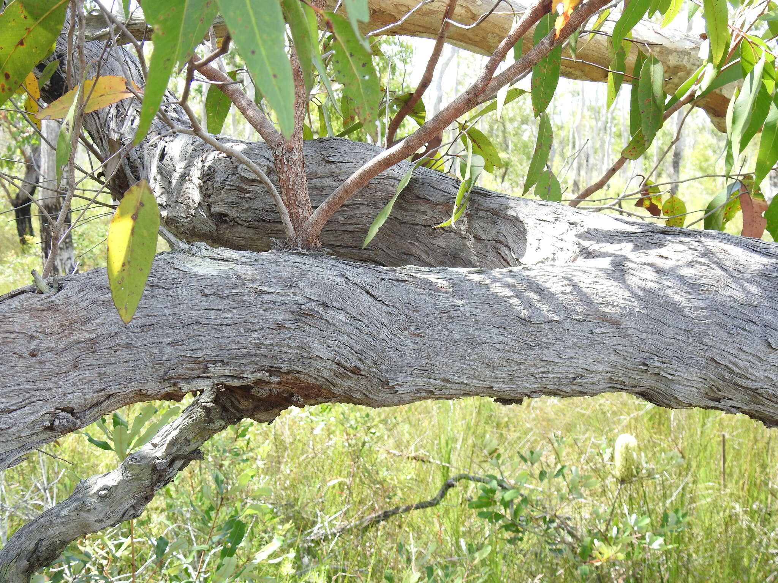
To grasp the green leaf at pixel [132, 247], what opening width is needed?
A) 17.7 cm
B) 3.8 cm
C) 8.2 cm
B
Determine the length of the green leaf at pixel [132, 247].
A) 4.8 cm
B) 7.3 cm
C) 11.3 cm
C
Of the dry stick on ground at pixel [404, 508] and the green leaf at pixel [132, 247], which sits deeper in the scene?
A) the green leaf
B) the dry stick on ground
B
